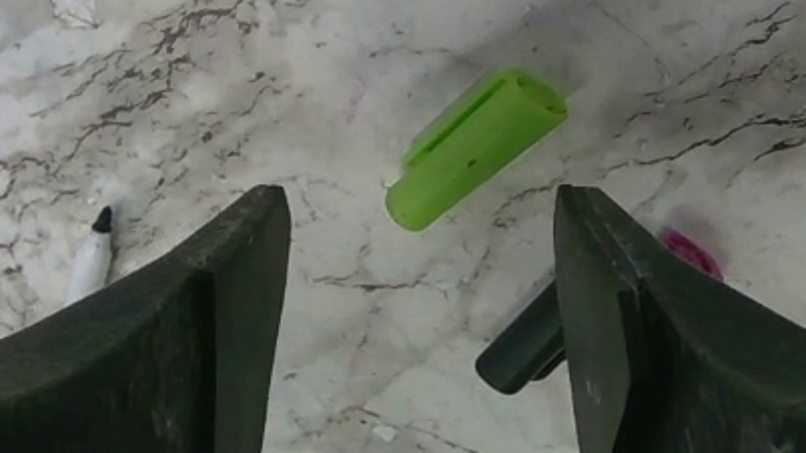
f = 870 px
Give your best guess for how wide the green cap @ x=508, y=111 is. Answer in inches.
0.6 inches
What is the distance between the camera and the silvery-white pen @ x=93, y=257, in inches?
8.1 inches
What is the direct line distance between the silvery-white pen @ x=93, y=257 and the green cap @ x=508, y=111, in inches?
4.5 inches
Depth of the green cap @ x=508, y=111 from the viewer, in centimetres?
15.8 centimetres
